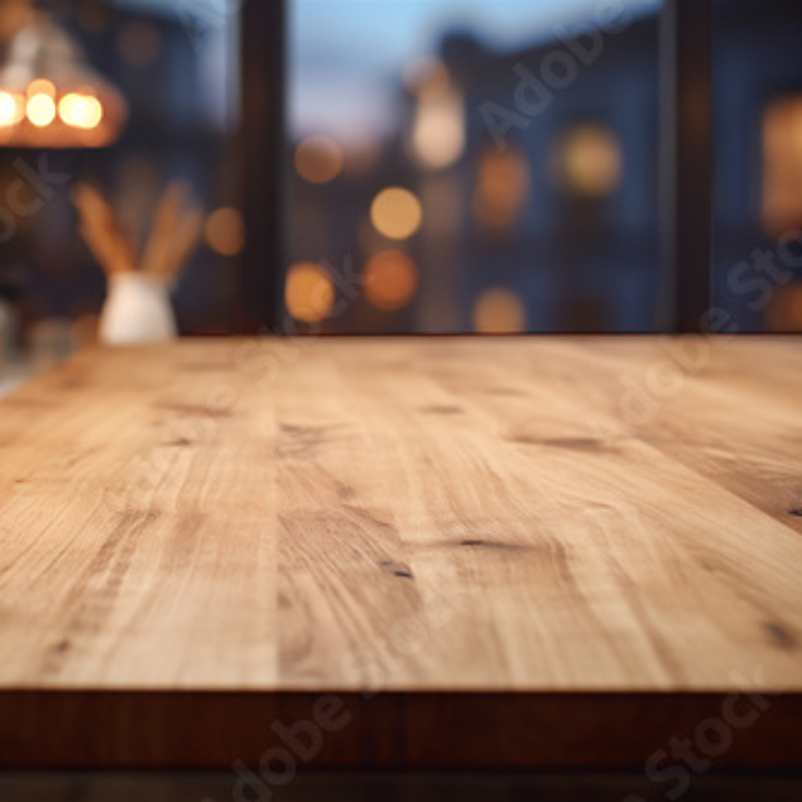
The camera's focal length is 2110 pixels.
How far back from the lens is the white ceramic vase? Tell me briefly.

Estimated at 10.5 ft.

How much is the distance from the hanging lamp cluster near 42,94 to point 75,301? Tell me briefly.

They're about 1.9 ft apart.

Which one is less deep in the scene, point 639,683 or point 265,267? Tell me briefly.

That would be point 639,683.

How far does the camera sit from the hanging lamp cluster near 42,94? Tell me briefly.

9.9 ft, roughly.

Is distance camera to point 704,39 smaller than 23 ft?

yes

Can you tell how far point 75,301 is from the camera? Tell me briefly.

Approximately 11.6 ft.

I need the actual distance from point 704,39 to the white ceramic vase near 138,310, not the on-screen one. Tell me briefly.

3.2 ft

